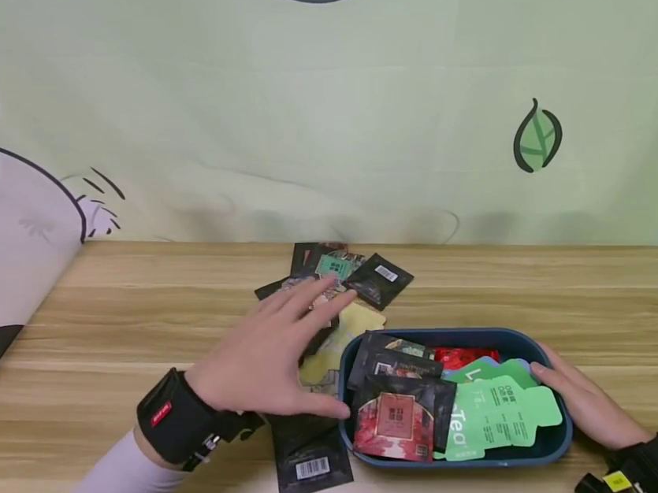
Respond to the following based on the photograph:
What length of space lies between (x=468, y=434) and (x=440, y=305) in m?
0.217

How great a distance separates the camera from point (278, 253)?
2.277 feet

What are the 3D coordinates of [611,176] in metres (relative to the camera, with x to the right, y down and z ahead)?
(0.395, -0.109, 0.535)

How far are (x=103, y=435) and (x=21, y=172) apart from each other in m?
0.405

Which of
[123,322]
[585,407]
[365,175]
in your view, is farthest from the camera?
[123,322]

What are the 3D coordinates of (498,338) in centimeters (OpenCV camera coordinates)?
(21.1, 12.6, 49.3)

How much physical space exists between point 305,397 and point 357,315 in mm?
219

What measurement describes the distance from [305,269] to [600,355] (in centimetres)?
43.9

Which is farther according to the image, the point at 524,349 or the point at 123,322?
the point at 123,322

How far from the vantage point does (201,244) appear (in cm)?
73.1

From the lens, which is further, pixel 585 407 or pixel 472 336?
pixel 472 336

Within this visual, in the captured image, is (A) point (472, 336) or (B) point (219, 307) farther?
(B) point (219, 307)

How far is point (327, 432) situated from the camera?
19.01 inches

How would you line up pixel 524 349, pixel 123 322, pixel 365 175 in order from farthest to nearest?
pixel 123 322
pixel 365 175
pixel 524 349

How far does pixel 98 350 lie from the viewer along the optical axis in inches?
23.45

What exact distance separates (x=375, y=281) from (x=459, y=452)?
0.289 metres

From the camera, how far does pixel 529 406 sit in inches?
16.65

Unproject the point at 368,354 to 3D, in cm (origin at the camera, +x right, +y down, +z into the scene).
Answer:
(4.9, 14.4, 49.1)

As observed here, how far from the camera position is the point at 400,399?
17.34 inches

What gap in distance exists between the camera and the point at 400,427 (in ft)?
1.381

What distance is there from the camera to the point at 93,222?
71.7cm

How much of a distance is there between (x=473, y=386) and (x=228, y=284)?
0.395 meters

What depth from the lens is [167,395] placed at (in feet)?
1.205
